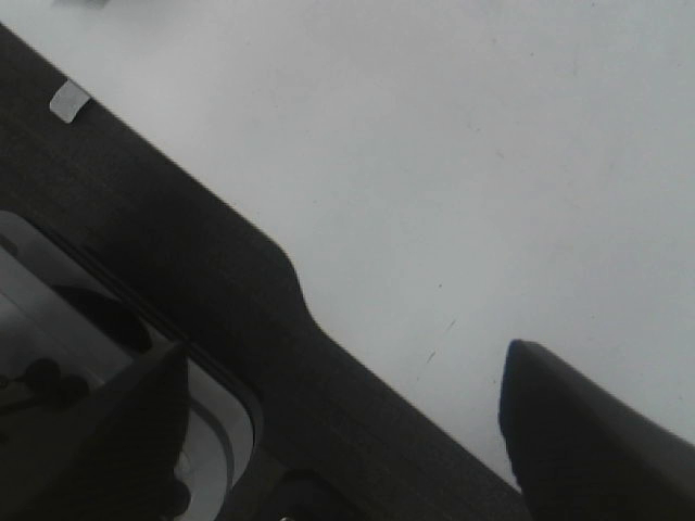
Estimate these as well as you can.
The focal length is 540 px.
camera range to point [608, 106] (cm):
37
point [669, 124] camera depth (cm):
37
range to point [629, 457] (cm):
7
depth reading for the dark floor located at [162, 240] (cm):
103
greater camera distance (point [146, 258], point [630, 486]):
point [146, 258]
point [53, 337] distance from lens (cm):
53
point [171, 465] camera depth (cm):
11
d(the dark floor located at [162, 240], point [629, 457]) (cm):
103
